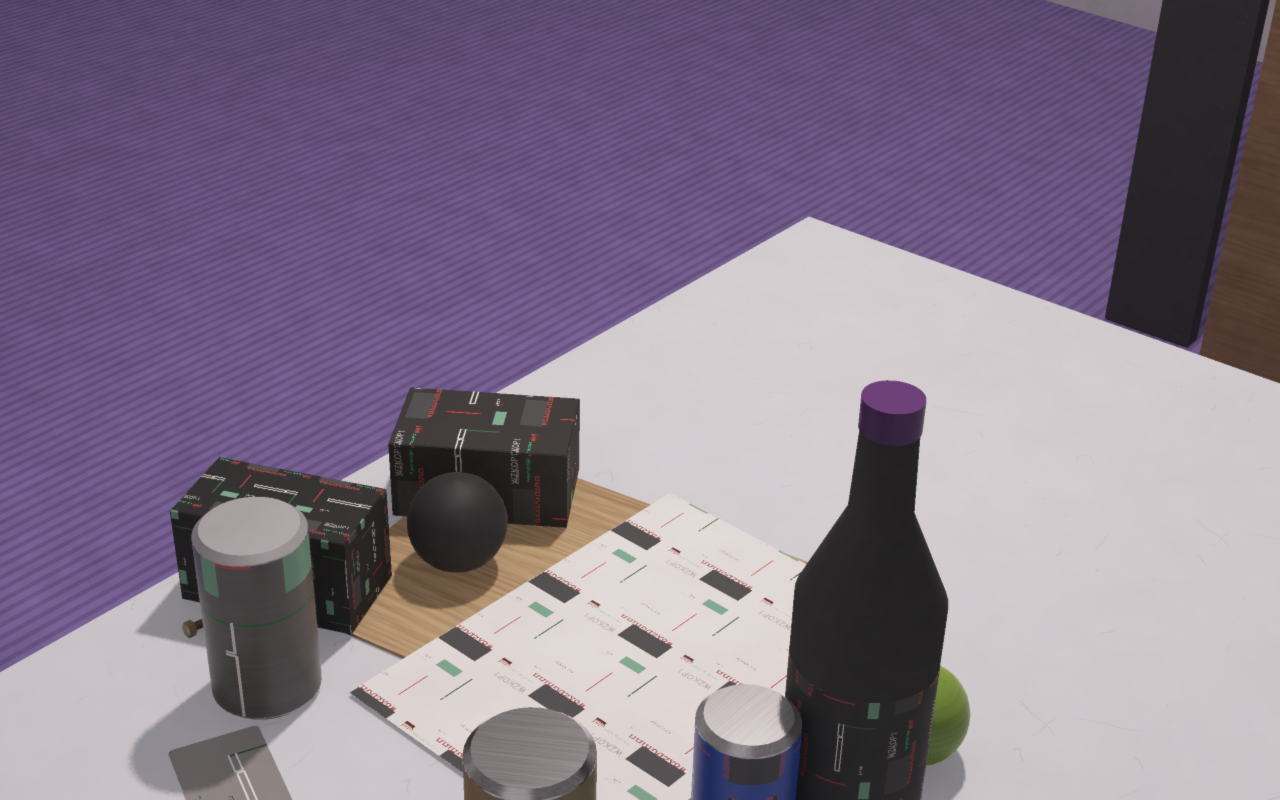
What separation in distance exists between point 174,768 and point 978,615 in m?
0.515

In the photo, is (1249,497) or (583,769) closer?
(583,769)

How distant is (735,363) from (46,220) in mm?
2170

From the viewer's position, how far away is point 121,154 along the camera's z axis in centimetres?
349.7

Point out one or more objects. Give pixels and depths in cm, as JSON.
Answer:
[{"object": "can", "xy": [258, 607], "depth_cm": 101.0}, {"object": "box", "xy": [490, 449], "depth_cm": 120.0}]

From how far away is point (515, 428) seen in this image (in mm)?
1223

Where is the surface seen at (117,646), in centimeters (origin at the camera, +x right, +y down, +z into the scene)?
(-32.9, 15.5, 111.3)

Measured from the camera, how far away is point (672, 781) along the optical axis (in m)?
1.018

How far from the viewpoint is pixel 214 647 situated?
1.035 meters

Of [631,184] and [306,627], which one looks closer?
[306,627]

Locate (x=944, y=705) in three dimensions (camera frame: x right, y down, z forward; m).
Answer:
(0.173, 0.174, 1.007)

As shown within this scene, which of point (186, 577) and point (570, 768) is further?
point (186, 577)

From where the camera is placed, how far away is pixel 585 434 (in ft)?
4.384

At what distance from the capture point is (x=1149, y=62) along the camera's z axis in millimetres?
4066

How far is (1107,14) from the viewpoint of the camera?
14.167ft

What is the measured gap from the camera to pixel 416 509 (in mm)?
1153

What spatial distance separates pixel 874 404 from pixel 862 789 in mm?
210

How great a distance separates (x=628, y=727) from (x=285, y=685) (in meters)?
0.205
